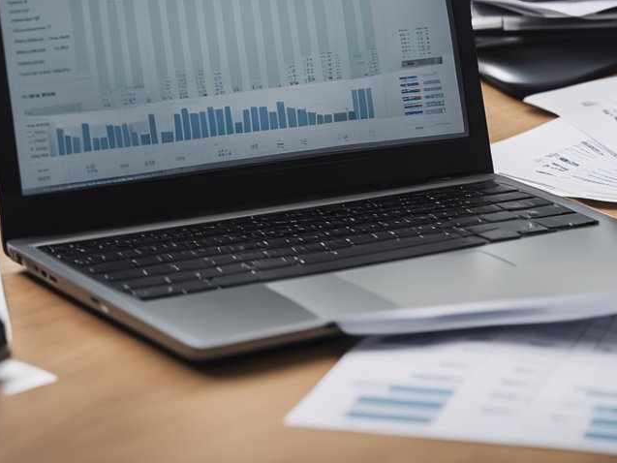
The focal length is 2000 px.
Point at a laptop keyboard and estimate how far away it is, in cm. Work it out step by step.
Location: (314, 238)
Opposite edges: (41, 248), (592, 219)
Apparent size = √((592 − 41)² + (248 − 219)²) = 552 px
Actual size ≈ 30.0 cm
Distance from the camera = focal length × actual size ÷ apparent size = 2000 × 30.0 ÷ 552 = 108.7 cm
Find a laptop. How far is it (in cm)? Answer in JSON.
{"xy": [260, 115], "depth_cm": 114.7}
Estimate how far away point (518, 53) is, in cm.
142.3
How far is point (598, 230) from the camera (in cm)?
109.6
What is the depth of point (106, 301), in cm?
102.3
